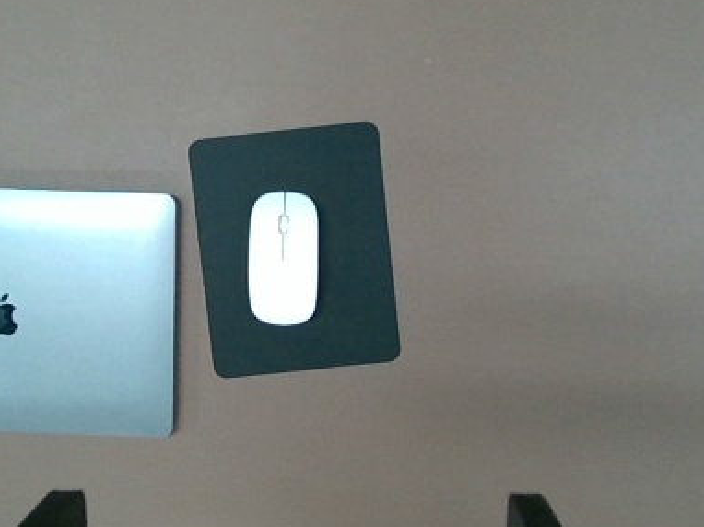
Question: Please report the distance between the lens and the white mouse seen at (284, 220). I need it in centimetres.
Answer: Roughly 60.6 cm.

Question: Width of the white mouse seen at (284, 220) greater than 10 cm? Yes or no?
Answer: no

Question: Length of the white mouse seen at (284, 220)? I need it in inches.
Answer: 4.5 in end to end.

